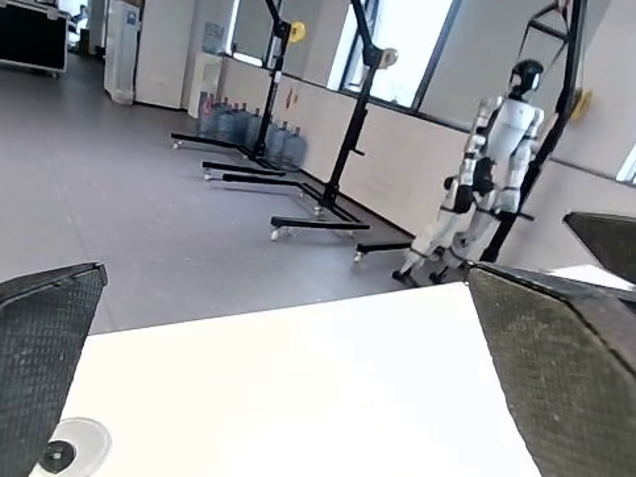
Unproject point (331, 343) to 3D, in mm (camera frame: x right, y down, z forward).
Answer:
(17, 138, 524)

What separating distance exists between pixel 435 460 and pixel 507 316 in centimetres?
39.3

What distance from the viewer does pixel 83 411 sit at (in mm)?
334

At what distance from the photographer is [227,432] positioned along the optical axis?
0.360 m

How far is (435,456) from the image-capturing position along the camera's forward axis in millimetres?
411

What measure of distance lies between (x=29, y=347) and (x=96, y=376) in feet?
1.198

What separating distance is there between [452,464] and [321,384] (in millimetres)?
149

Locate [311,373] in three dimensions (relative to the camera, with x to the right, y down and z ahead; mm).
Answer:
(-8, 157, 463)

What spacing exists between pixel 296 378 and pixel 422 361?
19.4cm

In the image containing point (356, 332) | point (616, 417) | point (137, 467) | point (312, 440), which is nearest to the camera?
point (616, 417)

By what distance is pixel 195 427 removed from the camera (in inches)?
13.99

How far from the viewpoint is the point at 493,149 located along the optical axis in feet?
6.997

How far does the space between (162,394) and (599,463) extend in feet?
1.274

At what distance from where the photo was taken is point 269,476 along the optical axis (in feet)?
1.100

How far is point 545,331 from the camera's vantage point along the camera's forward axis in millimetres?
71

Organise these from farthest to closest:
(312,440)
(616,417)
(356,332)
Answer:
(356,332) > (312,440) > (616,417)

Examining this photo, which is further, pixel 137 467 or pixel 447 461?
pixel 447 461

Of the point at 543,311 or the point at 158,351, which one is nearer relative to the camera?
the point at 543,311

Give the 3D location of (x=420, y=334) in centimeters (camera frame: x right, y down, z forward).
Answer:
(15.3, 14.4, 61.0)

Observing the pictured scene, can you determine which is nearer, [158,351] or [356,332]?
[158,351]

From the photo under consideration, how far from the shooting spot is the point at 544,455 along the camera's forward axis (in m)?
0.071

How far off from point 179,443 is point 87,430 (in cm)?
7.7

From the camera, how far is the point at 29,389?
0.212 ft
